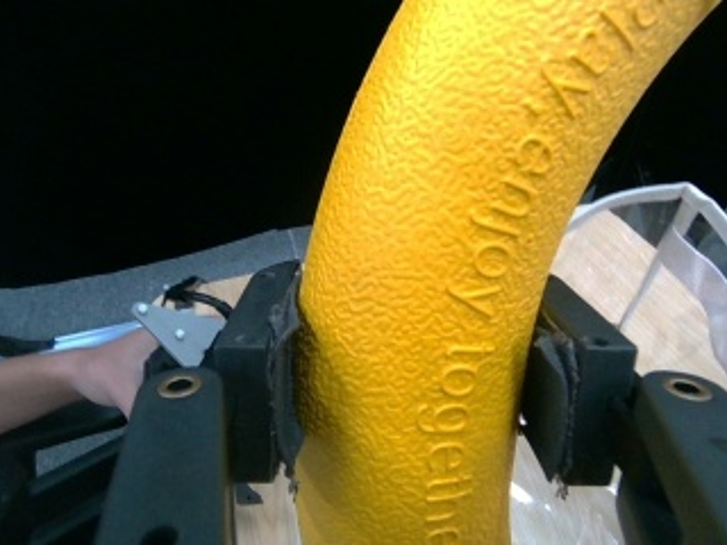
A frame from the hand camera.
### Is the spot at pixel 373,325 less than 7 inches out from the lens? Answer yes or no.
Yes.

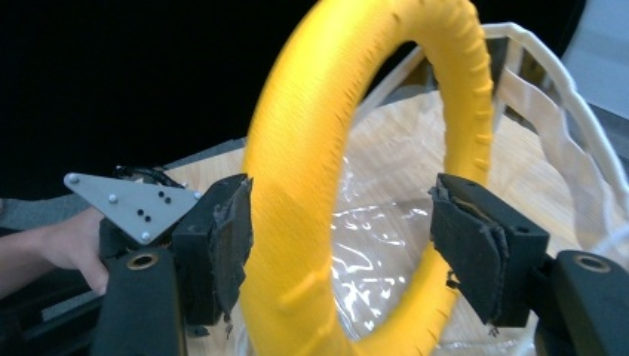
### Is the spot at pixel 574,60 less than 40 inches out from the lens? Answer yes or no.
No.

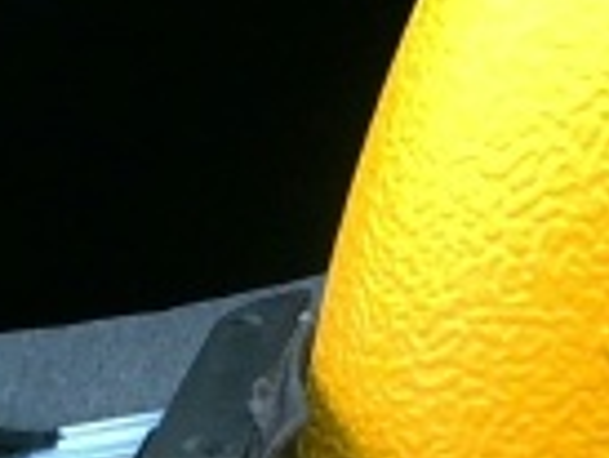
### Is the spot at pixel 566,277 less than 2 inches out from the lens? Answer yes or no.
No.

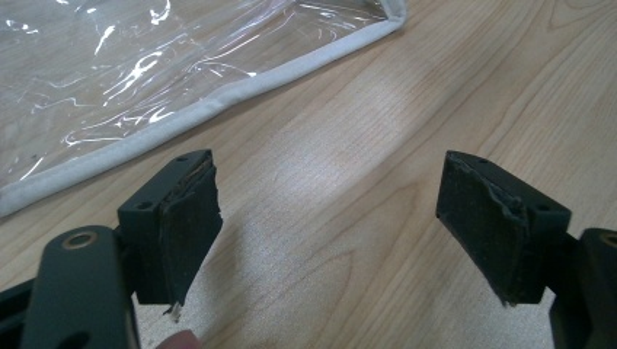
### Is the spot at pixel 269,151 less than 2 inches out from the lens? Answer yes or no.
No.

